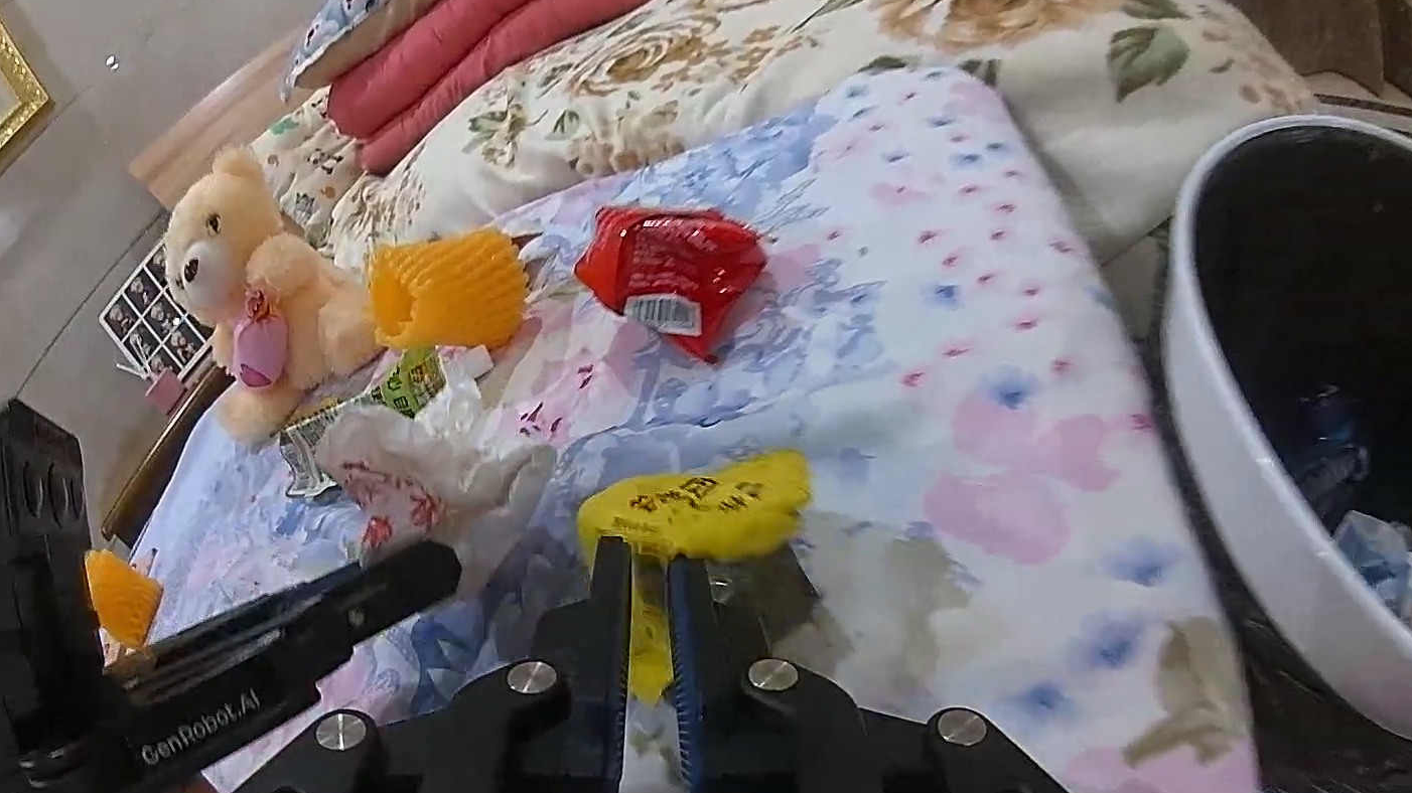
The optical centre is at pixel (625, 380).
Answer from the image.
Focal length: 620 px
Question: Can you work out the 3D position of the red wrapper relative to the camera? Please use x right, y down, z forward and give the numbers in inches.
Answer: (0.5, -1.9, 9.4)

